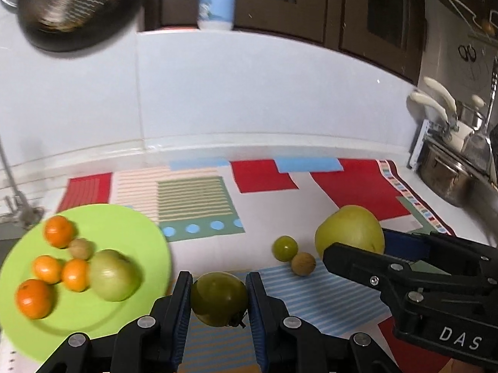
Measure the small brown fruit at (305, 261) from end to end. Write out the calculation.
True size ≈ 2.7 cm
Opposite edges: (294, 273), (312, 255)
Size in the image = sqrt((312 - 294)^2 + (273 - 255)^2) = 25 px
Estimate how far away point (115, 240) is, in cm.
26.4
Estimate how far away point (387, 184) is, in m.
0.422
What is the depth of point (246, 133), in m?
0.411
